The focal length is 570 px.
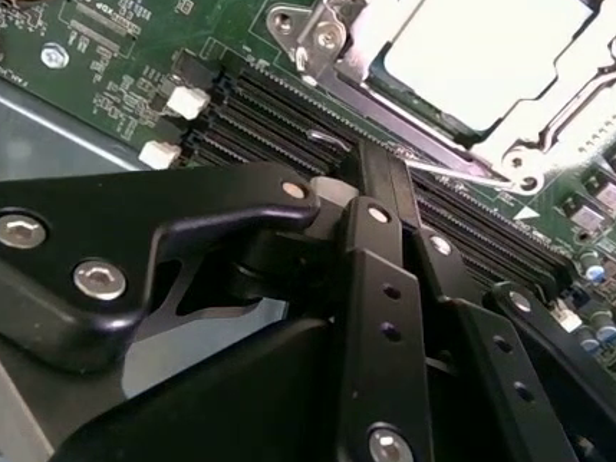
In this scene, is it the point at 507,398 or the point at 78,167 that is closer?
the point at 507,398

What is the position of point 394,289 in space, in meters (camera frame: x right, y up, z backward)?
(0.014, -0.009, -0.093)

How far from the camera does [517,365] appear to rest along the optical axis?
0.288 feet

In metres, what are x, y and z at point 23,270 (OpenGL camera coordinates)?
(-0.034, -0.005, -0.069)

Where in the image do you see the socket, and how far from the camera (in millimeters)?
[346,9], 151 millimeters

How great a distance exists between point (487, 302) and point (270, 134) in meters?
0.090

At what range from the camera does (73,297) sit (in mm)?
69

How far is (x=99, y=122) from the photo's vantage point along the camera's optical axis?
18.3 cm

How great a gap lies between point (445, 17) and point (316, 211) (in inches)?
2.83

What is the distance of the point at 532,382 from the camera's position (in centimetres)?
8.6

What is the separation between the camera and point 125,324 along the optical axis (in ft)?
0.232

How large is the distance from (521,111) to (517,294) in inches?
2.65

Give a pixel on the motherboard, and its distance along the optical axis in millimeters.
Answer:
(89,45), 168 millimeters

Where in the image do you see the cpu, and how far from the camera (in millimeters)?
(488, 33), 149 millimeters

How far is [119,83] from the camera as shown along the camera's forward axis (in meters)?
0.174

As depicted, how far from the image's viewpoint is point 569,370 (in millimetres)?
101

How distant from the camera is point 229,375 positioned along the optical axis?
7.3cm

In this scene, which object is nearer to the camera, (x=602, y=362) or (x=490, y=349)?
(x=490, y=349)

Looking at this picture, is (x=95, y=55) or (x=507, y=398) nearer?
(x=507, y=398)

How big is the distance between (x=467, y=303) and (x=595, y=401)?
27 mm
